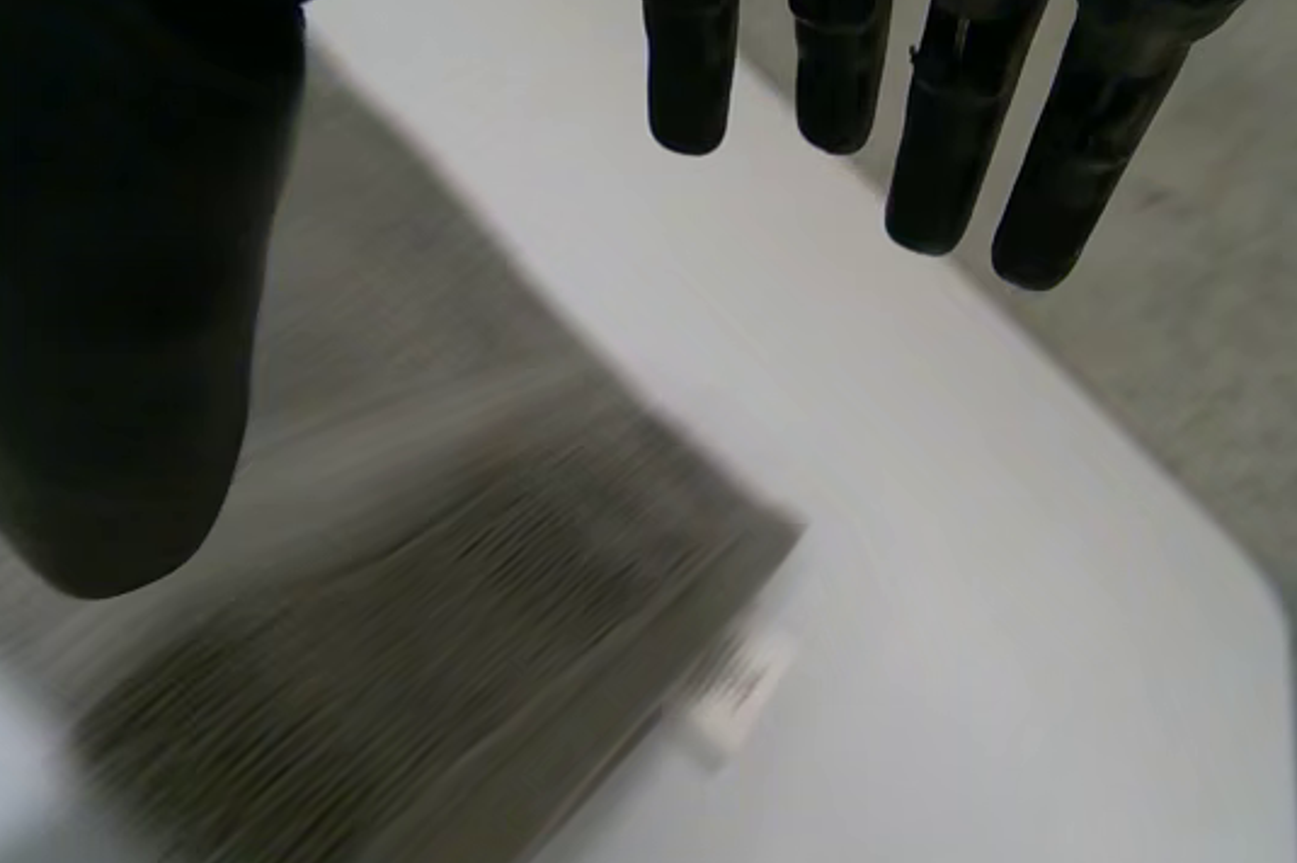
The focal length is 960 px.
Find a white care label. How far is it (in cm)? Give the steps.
Pixel: (723, 696)
Endpoints: (699, 665), (763, 708)
Span in pixels = sqrt((763 - 699)^2 + (708 - 665)^2) = 77 px
Actual span ≈ 2.4 cm
Depth = focal length * actual span / span in pixels = 960 * 2.4 / 77 = 29.9 cm
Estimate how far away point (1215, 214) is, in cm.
53.5
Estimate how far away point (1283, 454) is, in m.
0.57
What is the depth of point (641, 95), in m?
0.52
